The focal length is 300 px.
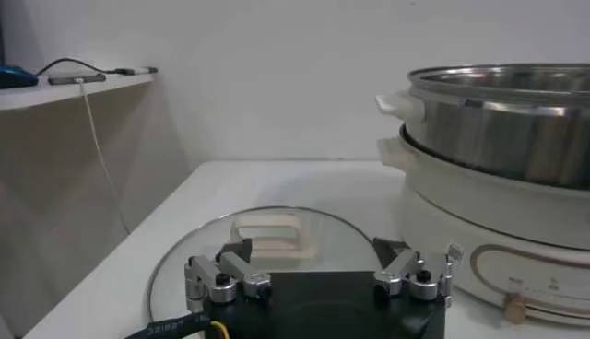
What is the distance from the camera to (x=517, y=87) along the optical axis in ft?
1.406

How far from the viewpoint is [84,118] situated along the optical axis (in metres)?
0.731

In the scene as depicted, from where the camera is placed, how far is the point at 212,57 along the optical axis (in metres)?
0.656

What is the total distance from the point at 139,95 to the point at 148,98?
2.2cm

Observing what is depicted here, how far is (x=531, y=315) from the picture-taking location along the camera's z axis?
0.944 ft

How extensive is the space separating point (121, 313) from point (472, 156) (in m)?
0.396

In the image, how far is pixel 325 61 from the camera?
0.635 metres

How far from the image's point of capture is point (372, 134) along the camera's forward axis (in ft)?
2.250

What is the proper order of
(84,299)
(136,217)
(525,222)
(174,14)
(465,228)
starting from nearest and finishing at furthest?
(525,222), (465,228), (84,299), (174,14), (136,217)

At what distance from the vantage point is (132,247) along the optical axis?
0.437m

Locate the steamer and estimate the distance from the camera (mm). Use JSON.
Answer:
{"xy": [498, 120], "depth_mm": 249}

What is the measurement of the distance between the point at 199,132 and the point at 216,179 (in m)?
0.151

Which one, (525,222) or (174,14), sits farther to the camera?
(174,14)

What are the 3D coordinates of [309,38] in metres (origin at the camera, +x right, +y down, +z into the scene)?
(0.023, -0.276, 0.621)

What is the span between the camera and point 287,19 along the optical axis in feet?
2.008

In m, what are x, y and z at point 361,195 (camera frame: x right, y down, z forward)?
(0.117, 0.043, 0.555)

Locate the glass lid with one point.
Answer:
(268, 235)

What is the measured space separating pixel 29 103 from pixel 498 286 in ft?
2.009

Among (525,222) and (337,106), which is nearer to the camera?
(525,222)
